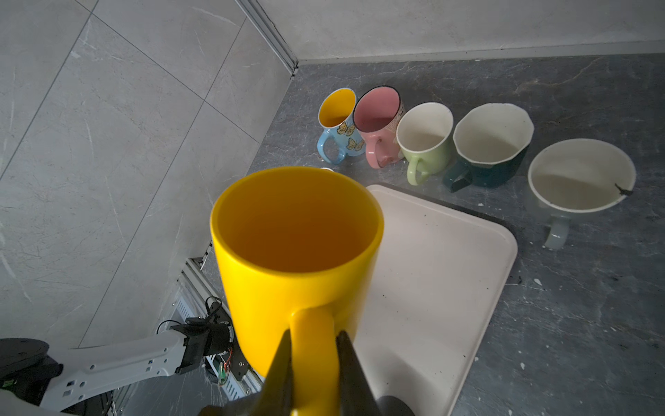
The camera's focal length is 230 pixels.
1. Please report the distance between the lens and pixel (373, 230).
10.0 centimetres
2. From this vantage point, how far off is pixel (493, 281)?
34.6 centimetres
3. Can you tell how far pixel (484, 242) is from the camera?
36.6 centimetres
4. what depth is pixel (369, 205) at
10.5 centimetres
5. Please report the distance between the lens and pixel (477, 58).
46.8 centimetres
